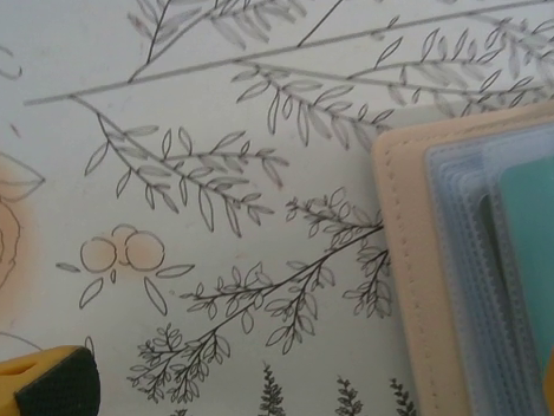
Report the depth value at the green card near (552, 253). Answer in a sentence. The camera is 9.7 centimeters from the green card near (552, 253).
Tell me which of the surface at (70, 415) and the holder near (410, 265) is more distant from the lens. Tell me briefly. Probably the holder near (410, 265).
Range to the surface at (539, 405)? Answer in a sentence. I'd say 10.4 centimeters.
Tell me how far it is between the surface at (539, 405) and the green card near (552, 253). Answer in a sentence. It's about 3.6 centimeters.
